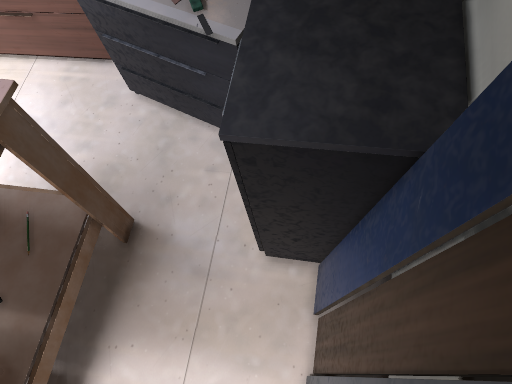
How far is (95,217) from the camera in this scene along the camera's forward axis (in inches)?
57.98

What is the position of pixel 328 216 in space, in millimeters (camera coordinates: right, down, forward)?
(208, 70, 1166)

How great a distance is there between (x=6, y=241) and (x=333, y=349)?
119.3cm

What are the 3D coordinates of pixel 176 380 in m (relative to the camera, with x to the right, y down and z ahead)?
(-0.288, 0.683, 1.474)

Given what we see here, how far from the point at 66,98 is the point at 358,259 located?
1.77 m

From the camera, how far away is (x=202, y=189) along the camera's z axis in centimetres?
180.4

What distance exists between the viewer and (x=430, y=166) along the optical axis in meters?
0.74

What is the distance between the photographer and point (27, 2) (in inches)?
74.81

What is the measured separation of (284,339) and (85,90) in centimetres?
160.4

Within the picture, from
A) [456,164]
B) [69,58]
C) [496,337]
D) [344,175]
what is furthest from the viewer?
[69,58]

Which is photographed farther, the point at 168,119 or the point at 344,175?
the point at 168,119

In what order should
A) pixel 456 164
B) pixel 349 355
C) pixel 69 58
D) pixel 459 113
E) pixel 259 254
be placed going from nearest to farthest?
pixel 456 164 < pixel 459 113 < pixel 349 355 < pixel 259 254 < pixel 69 58

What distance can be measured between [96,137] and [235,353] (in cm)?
122.2

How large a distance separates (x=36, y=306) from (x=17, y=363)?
17.5 cm

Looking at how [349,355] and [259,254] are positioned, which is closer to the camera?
[349,355]

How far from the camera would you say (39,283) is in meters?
1.38

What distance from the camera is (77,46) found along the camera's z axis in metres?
2.12

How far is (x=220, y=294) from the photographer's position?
159.2 centimetres

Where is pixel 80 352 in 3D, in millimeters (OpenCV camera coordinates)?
(-670, 613, 1555)

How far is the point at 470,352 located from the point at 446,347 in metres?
0.06

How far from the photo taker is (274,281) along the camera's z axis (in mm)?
1591

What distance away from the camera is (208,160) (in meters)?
1.87

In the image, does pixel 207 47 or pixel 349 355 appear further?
pixel 207 47
